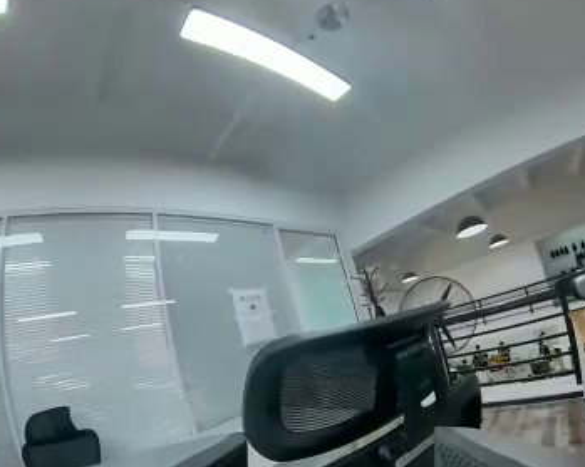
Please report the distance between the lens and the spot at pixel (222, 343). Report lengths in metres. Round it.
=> Approx. 1.79 metres
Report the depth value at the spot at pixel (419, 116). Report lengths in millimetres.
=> Approx. 2617 millimetres
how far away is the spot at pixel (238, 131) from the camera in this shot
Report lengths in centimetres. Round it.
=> Approx. 289 centimetres
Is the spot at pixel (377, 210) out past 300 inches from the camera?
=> No
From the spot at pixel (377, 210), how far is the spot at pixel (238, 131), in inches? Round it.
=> Approx. 72 inches
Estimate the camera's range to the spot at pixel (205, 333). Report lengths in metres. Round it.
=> Approx. 1.76 metres
